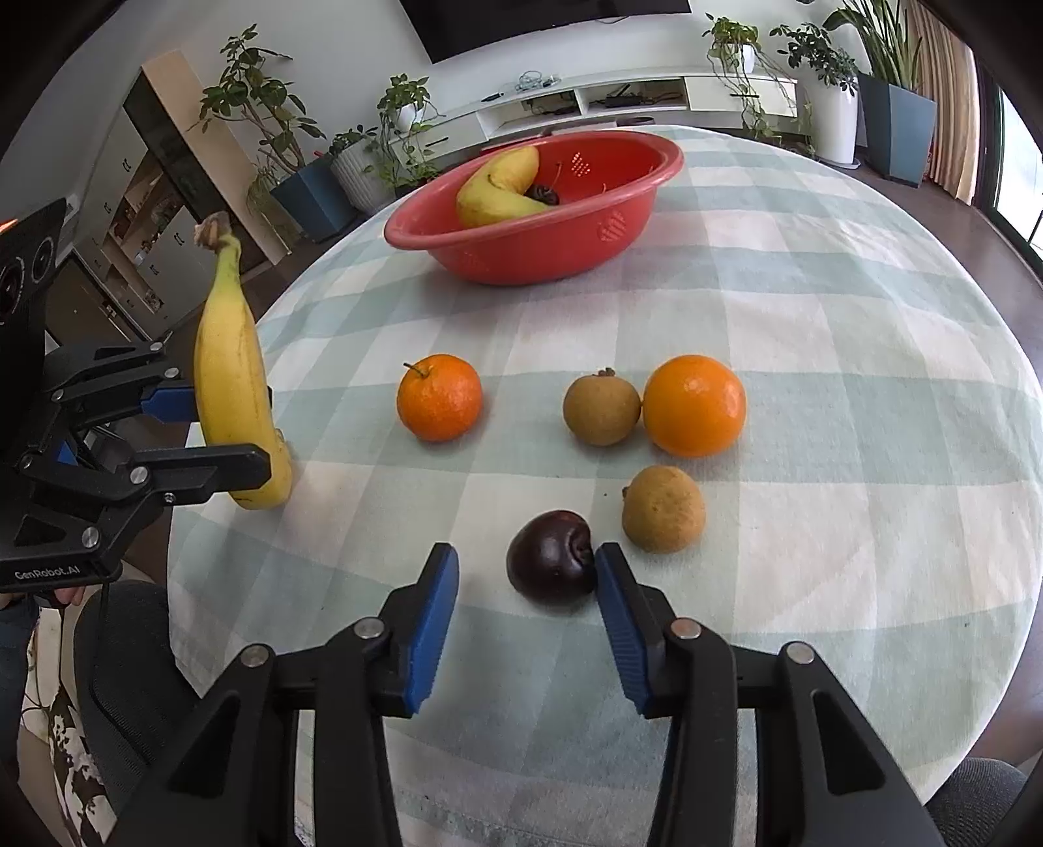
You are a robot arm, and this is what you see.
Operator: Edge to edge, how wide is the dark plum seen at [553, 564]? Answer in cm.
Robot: 2.7 cm
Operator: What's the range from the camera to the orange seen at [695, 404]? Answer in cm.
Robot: 11.9 cm
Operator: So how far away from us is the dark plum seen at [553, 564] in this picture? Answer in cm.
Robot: 11.0 cm
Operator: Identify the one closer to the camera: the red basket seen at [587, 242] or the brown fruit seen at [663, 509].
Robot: the brown fruit
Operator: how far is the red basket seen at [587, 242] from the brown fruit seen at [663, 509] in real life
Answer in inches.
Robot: 5.7 in
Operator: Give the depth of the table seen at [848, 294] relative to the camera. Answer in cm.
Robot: 14.9 cm
